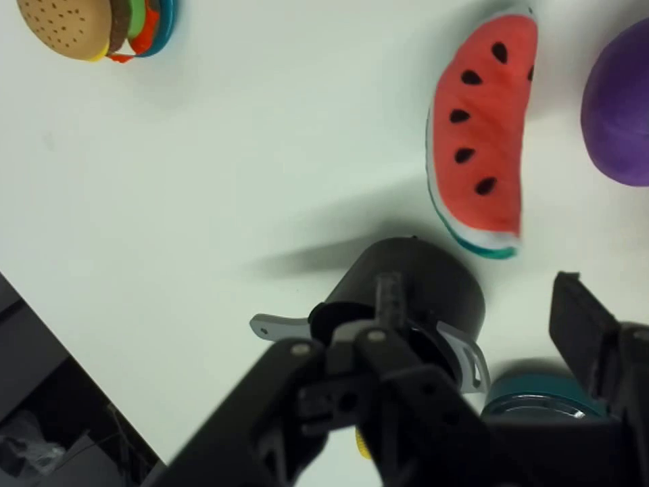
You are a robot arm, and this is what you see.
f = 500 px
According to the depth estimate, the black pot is 32.6 centimeters from the camera.
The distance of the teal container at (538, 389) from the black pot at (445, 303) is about 13.0 centimeters.
